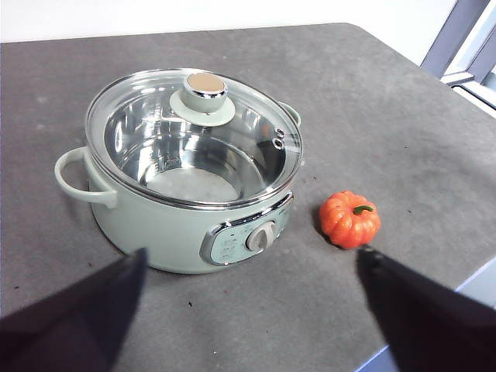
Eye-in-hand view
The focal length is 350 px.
Do I correct left or right to get aligned with the orange pumpkin? Answer in a sentence.

With the gripper as reference, the orange pumpkin sits to the right.

Is the gripper more to the left than the lid is? Answer yes or no.

No.

Tell me if the pot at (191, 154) is further right than the fingers. Answer yes or no.

No.

How far does the knob at (262, 236) sit to either side of the jaws (cm)? Answer in a sentence.

The left/right displacement of the knob at (262, 236) relative to the tool tip is 0.9 centimeters to the right.

